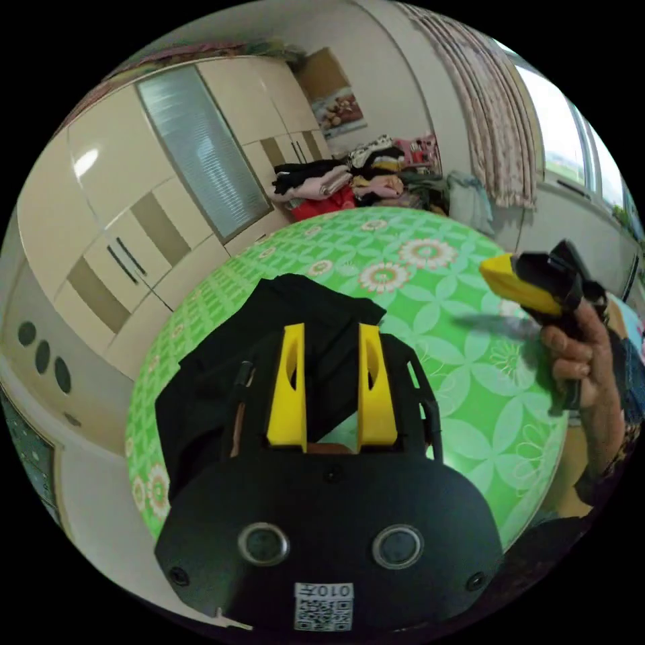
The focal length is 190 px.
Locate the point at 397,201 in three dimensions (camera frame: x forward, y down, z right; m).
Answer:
(1.437, -1.180, 0.670)

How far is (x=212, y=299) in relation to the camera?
27.56 inches

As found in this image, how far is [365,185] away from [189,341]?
1.935 metres

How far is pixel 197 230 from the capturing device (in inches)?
40.30

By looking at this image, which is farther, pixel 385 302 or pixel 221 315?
pixel 221 315

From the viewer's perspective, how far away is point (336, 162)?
4.077 feet

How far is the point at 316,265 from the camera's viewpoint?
55.2cm

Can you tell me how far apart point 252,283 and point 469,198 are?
6.399 feet

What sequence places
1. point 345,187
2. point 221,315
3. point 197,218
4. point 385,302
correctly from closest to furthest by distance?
point 385,302, point 221,315, point 197,218, point 345,187

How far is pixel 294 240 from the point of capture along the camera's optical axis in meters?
0.782

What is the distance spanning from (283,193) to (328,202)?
0.374 metres

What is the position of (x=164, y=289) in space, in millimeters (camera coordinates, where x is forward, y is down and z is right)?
(967, -264, -1069)

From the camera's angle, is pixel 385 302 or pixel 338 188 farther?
pixel 338 188

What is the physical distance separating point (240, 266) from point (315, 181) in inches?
34.52

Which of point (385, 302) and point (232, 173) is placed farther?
point (232, 173)

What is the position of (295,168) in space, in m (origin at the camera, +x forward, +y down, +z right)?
(1.120, -1.224, -0.221)

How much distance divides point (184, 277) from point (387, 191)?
1.836 metres

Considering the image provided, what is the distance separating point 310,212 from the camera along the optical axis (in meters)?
1.325

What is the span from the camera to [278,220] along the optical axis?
1493 millimetres

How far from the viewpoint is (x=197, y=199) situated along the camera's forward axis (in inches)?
37.15

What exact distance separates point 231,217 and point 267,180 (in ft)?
1.608

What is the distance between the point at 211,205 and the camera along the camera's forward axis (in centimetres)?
103.8

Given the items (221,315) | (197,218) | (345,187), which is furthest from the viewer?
(345,187)
